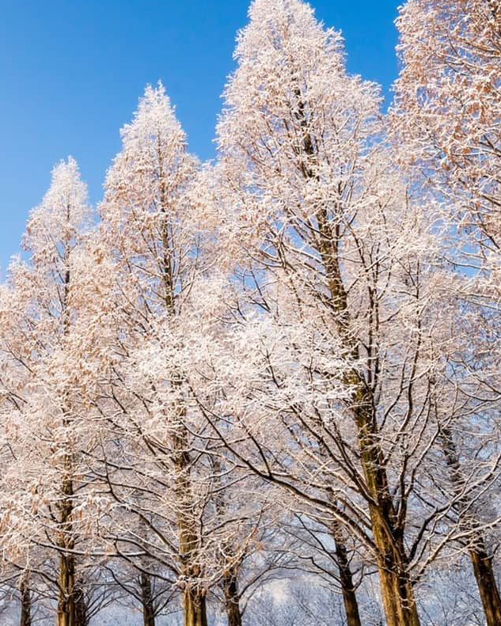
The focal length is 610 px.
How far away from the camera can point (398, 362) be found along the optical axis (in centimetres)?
1101

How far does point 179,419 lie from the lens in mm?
11301

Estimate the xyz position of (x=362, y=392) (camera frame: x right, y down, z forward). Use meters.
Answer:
(1.93, 1.33, 10.50)

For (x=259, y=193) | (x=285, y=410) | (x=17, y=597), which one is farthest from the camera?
(x=17, y=597)

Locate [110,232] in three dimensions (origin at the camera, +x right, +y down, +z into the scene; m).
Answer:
(-3.30, -1.95, 14.78)

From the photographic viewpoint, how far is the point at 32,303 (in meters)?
17.5

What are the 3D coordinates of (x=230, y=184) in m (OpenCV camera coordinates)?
(-0.38, -2.50, 11.69)

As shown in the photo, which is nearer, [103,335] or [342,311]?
[342,311]

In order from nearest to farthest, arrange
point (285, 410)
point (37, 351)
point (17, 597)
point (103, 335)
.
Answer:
point (285, 410)
point (103, 335)
point (37, 351)
point (17, 597)

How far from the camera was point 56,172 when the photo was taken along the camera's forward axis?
19493 millimetres

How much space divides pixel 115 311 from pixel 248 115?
203 inches

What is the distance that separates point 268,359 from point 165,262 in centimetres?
703

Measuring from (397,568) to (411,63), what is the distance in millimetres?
8121

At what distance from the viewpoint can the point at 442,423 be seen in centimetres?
1022

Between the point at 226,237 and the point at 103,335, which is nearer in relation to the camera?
the point at 226,237

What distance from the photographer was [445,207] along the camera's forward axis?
8.53 metres

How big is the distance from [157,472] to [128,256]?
195 inches

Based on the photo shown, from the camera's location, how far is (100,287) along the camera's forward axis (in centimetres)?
1373

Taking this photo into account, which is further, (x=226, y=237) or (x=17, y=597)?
(x=17, y=597)

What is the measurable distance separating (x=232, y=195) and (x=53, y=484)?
7281 millimetres

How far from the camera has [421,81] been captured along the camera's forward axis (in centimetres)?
952

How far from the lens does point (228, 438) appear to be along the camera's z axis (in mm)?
12388

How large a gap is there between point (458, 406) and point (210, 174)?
22.0 ft
